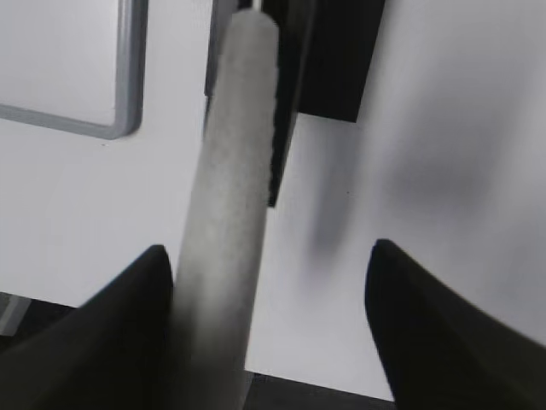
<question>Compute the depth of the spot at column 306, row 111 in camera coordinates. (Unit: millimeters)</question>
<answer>215</answer>
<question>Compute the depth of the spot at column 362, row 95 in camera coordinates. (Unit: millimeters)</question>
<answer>208</answer>
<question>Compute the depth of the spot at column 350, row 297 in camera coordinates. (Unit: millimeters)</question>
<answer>261</answer>
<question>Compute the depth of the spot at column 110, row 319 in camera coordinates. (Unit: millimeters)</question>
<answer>81</answer>
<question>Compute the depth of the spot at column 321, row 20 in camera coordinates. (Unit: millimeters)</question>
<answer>195</answer>
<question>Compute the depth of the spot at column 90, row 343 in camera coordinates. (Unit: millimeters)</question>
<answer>73</answer>
